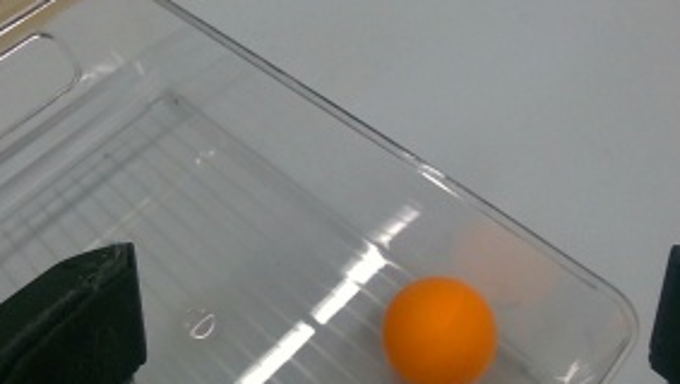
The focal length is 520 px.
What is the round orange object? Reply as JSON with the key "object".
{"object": "ball"}
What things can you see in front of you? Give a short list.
A clear plastic tray, an orange ball, black gripper fingers
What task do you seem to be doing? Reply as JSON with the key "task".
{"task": "picking up the ball from the tray or placing it there"}
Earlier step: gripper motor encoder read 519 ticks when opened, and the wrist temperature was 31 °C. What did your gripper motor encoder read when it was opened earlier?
519 ticks
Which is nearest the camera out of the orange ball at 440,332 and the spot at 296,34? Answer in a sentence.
The orange ball at 440,332 is closest.
